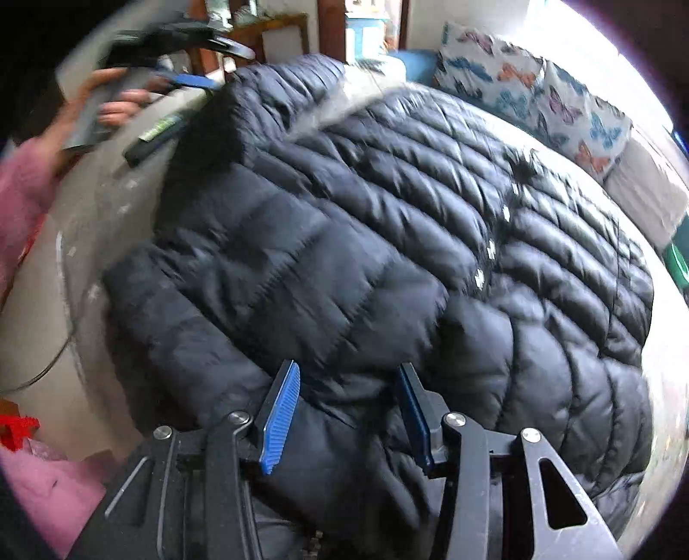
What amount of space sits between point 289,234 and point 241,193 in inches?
2.39

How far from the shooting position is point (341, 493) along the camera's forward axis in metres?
0.10

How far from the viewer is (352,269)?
152mm

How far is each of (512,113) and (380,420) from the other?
1678 mm

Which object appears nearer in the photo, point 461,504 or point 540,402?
point 461,504

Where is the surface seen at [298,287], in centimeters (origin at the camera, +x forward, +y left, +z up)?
(14.3, 2.7, 0.5)

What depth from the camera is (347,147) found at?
0.21 metres

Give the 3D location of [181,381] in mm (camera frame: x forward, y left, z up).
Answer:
(111, 85, -44)

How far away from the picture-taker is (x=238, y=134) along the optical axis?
19.1 centimetres

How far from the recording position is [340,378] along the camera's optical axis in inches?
5.05

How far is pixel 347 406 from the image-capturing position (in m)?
0.12

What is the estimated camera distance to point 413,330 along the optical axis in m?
0.14

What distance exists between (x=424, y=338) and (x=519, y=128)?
1520mm

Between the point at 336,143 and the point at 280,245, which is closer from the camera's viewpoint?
the point at 280,245

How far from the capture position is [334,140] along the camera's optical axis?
21.9 centimetres

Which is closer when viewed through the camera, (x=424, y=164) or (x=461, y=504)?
(x=461, y=504)
